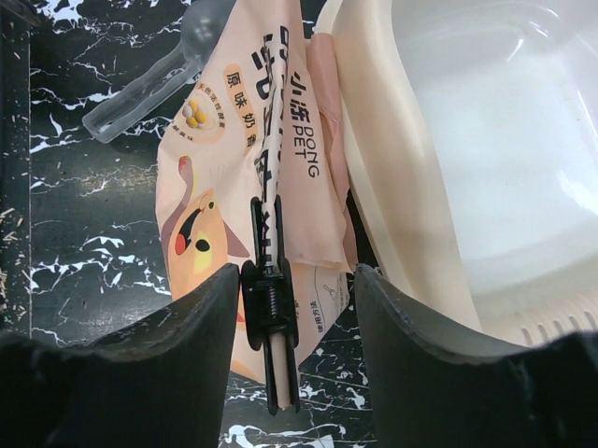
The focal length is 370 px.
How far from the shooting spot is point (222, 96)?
0.682 feet

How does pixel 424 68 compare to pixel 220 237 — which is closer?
pixel 220 237

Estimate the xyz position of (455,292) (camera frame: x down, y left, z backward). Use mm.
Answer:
(40, -95, -226)

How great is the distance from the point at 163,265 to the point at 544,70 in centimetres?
41.8

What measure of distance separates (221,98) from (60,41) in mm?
260

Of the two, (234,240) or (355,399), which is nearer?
(234,240)

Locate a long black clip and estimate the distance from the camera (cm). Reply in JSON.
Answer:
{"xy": [271, 308], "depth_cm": 15.6}

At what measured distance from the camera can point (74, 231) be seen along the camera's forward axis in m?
0.334

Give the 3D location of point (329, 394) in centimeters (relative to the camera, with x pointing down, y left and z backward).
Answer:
(15.0, -2.4, -32.8)

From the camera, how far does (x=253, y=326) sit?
0.157 meters

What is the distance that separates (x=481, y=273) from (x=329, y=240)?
0.201 meters

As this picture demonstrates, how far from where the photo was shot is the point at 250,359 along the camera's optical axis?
18.3 cm

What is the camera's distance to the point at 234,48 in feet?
0.669

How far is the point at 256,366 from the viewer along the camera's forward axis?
0.594ft

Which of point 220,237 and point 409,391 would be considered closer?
point 409,391

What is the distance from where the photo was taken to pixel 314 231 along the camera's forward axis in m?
0.207

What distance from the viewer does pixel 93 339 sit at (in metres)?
0.325

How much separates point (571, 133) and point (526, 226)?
10.5 centimetres
